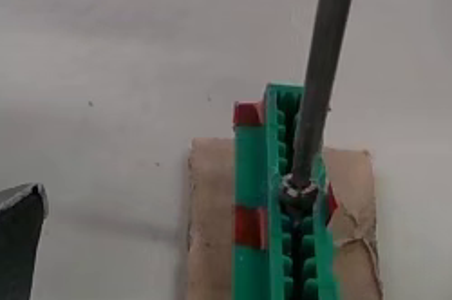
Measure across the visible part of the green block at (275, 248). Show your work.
Physical size ≈ 1.3 cm
Edges: (233, 254), (332, 242)
Size in the image = √((332 - 233)² + (254 - 242)²) = 100 px
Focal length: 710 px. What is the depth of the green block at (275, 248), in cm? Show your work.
Depth = focal length · physical size / size in the image = 710 · 1.3 / 100 = 9.2 cm
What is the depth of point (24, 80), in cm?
12.9
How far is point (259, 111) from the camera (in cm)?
11.0
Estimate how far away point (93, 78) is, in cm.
13.1
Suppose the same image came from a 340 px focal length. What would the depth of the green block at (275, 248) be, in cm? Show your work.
Depth = focal length · physical size / size in the image = 340 · 1.3 / 100 = 4.4 cm
